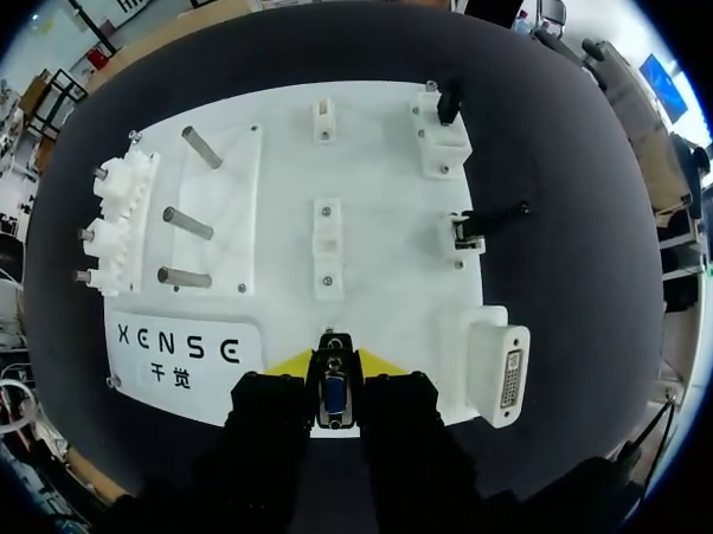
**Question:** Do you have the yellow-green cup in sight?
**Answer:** No.

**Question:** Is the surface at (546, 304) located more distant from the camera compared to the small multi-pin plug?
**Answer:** Yes.

